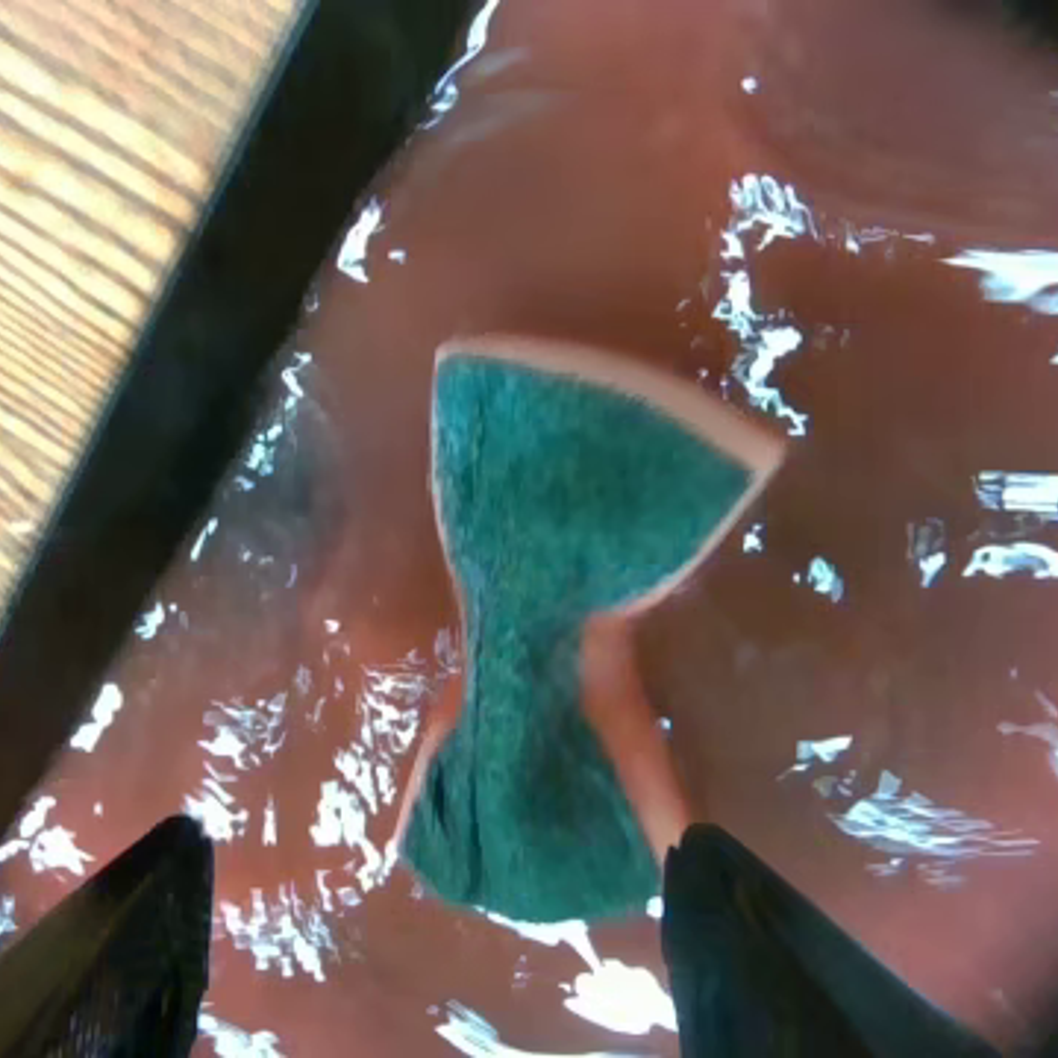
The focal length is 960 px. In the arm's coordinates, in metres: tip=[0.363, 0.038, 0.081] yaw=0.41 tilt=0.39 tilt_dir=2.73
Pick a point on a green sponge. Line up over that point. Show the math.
Green sponge: pixel (598, 465)
Spot straight below the gripper: (544, 672)
Gap right in the picture ≈ 0.008 m
Gap up in the picture ≈ 0.035 m
Picture right, in the arm's axes = (cos(yaw), sin(yaw)) = (cos(0.41), sin(0.41)) = (0.917, 0.399)
Picture up, in the arm's axes = (-sin(yaw), cos(yaw)) = (-0.399, 0.917)
Move = gap right · picture right + gap up · picture up = 0.008 · (0.917, 0.399) + 0.035 · (-0.399, 0.917) = (-0.007, 0.035) m
Goal = tip + move = (0.363, 0.038) + (-0.007, 0.035) = (0.356, 0.073) m
Distance to move = √((-0.007)² + 0.035²) = 0.036 m
Lined up to begin with (within 0.02 m)? 0.036 ≥ 0.02, so no
